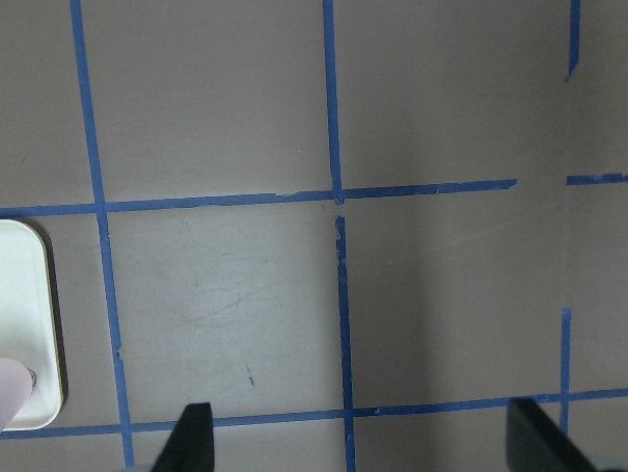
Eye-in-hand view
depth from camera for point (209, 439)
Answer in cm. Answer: Roughly 14.2 centimetres from the viewpoint.
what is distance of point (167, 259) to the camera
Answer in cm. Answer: 49.7 centimetres or so.
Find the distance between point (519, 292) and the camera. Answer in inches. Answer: Approximately 20.3 inches.
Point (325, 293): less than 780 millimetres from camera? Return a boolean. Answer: True
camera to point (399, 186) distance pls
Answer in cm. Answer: 49.4 centimetres, roughly.
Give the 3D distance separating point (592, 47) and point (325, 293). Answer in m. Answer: I get 0.367 metres.
